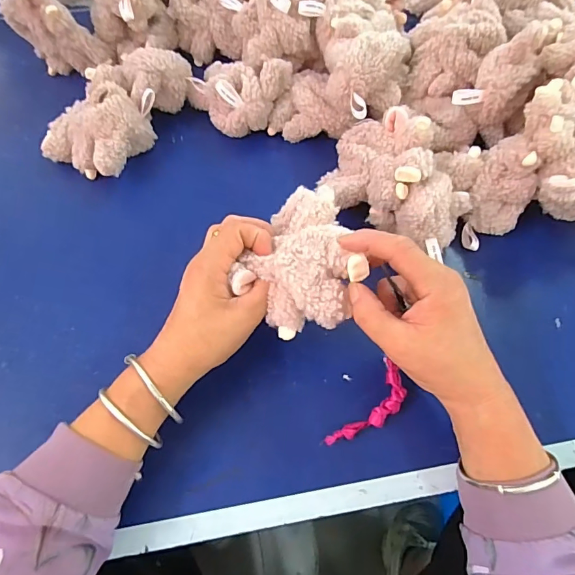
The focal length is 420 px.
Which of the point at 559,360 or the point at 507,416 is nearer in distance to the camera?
the point at 507,416

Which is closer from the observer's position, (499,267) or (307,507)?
(307,507)

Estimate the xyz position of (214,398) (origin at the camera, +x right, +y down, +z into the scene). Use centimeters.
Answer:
(-6.1, 9.3, 35.3)

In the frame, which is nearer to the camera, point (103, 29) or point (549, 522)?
point (549, 522)

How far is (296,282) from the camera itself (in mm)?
311

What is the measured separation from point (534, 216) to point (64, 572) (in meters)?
0.498

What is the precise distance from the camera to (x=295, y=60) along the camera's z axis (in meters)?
0.515

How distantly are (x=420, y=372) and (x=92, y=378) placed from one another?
28.6 centimetres

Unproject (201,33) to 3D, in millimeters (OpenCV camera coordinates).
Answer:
(-115, -339, 562)

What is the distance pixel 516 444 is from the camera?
0.916 feet

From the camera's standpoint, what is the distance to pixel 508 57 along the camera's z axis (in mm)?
411

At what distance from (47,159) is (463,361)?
509 mm

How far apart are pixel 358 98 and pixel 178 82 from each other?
0.225m

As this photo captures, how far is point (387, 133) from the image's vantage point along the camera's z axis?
423 mm

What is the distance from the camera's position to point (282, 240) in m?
0.336

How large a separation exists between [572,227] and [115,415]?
45.1 centimetres

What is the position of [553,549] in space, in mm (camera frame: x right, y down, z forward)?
(168, 166, 261)

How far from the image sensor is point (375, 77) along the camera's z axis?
1.430ft

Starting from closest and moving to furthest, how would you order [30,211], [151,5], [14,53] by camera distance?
[30,211]
[151,5]
[14,53]

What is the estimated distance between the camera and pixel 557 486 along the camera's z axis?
0.276 m

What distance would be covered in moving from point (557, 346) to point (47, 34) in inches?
26.60

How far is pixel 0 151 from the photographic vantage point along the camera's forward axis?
52.5cm

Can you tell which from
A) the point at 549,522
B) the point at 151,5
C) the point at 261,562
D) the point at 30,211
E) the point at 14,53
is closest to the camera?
the point at 549,522
